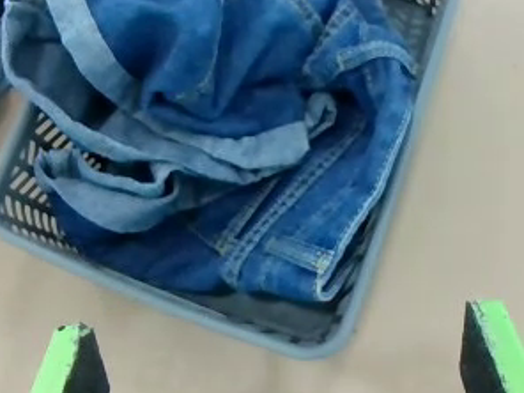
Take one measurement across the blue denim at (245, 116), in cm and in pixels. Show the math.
True size ≈ 20.5 cm
Opposite edges: (32, 101), (407, 129)
Size in pixels = √((407 − 32)² + (129 − 101)²) = 376 px
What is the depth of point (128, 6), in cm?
31.4
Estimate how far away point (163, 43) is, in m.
0.328
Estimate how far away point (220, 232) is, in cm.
42.1
